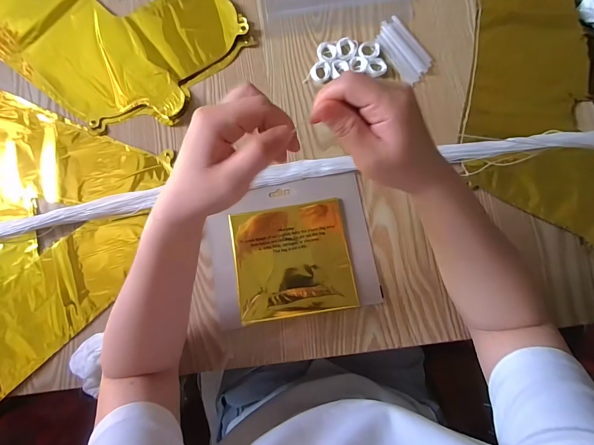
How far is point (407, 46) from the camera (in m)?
0.426
